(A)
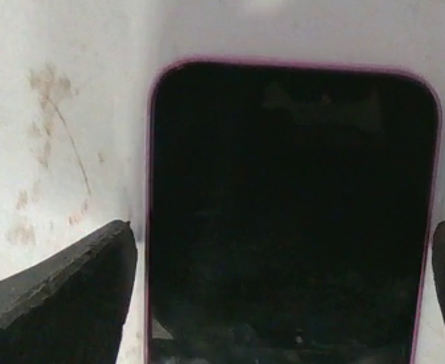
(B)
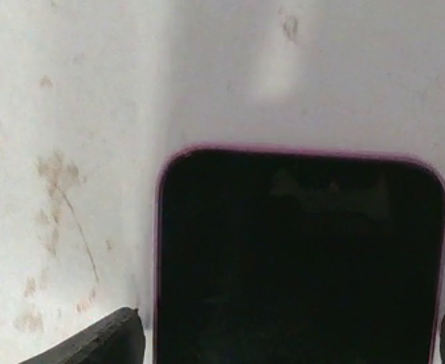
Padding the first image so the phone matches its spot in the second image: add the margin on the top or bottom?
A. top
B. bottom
A
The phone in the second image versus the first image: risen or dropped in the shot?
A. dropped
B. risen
A
